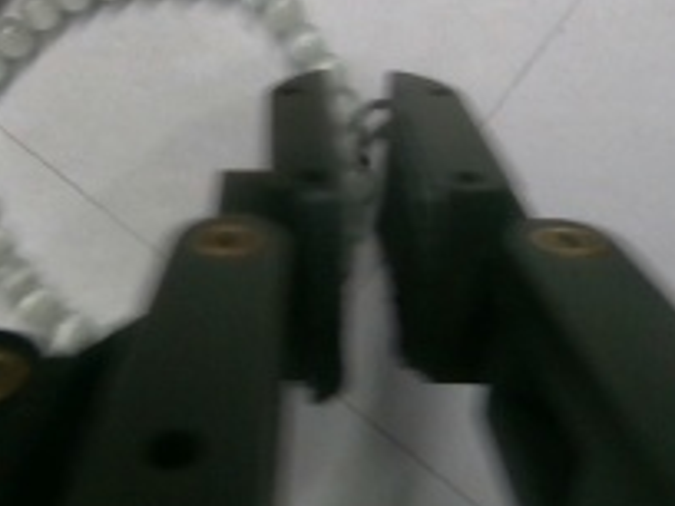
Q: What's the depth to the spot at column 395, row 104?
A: About 95 millimetres
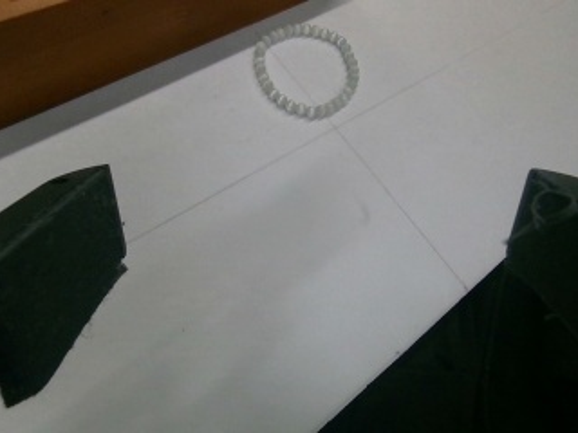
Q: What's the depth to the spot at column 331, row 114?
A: About 213 millimetres
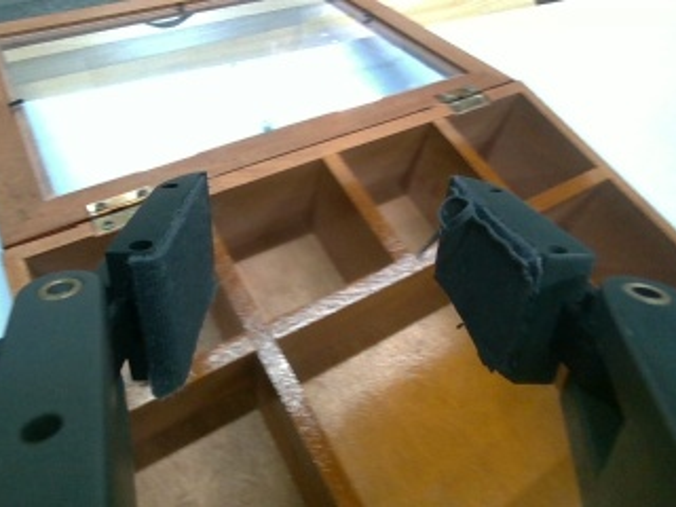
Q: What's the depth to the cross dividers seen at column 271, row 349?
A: About 147 millimetres
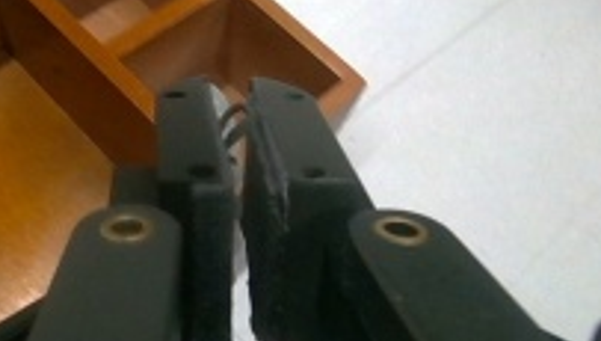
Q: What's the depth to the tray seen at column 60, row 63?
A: About 221 millimetres
